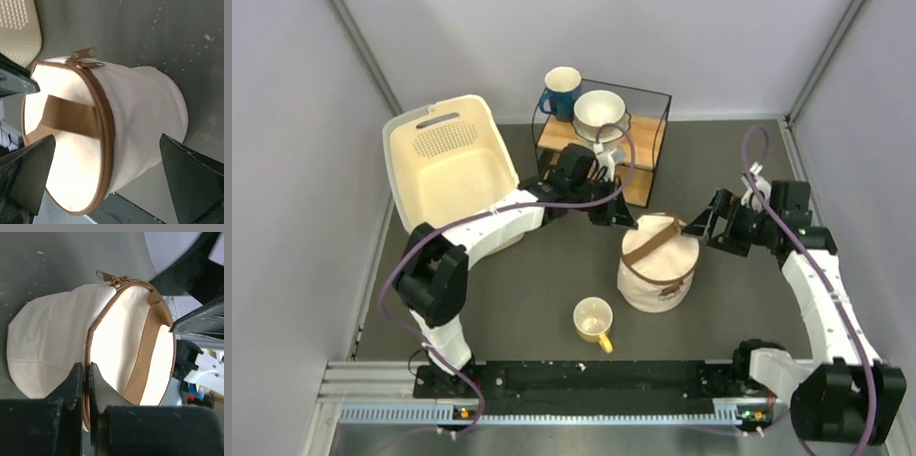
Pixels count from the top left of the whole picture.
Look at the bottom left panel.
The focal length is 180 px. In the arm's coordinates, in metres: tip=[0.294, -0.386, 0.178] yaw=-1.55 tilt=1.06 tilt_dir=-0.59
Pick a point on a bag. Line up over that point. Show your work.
Bag: pixel (48, 339)
Going straight down, the gripper lands at: (48, 360)
Error right in the image ≈ -0.003 m
Error up in the image ≈ 0.022 m
Image right, in the arm's axes = (cos(yaw), sin(yaw)) = (cos(-1.55), sin(-1.55)) = (0.021, -1.000)
Image up, in the arm's axes = (-sin(yaw), cos(yaw)) = (1.000, 0.021)
Move = error right × image right + error up × image up = -0.003 × (0.021, -1.000) + 0.022 × (1.000, 0.021) = (0.022, 0.003) m
Target = tip + move = (0.294, -0.386) + (0.022, 0.003) = (0.316, -0.383) m
Distance to move = √(0.022² + 0.003²) = 0.022 m
Lined up before the move (within 0.02 m)? 0.022 ≥ 0.02, so no
